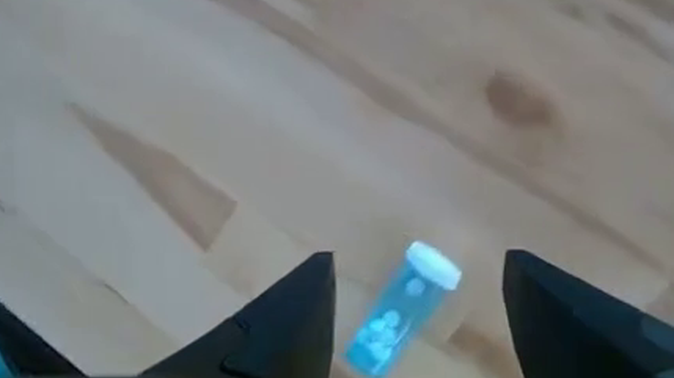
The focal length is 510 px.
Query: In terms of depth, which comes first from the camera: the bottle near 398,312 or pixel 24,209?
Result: the bottle near 398,312
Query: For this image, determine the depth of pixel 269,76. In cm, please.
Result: 26.4 cm
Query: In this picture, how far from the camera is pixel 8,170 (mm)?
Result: 312 mm
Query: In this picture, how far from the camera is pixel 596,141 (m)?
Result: 0.222 m
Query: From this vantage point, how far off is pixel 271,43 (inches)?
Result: 10.4 in
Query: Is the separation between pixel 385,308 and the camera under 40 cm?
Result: yes
